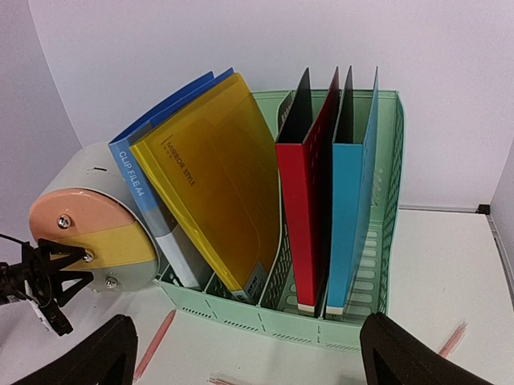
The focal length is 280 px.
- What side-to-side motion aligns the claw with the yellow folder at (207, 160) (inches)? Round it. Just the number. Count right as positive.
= -2
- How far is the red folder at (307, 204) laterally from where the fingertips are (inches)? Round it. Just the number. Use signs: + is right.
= +2
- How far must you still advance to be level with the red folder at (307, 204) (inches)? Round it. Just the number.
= 5
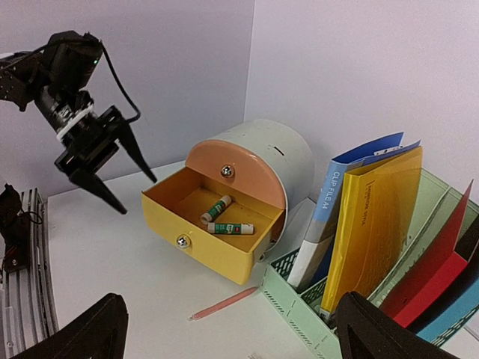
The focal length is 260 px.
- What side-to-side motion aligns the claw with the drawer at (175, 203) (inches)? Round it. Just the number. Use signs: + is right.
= -5
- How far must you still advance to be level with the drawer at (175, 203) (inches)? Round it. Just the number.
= 15
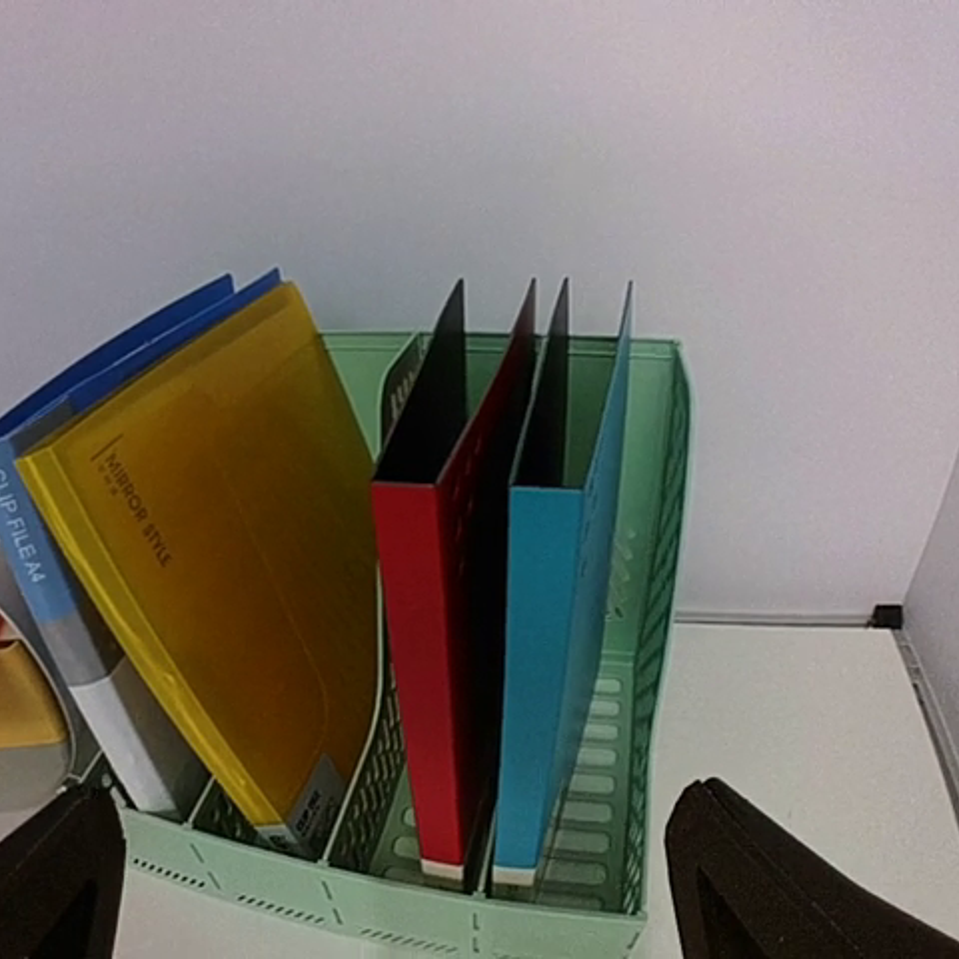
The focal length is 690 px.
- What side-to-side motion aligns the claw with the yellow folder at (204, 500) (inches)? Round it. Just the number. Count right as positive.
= -3
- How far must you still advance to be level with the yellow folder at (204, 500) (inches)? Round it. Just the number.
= 8
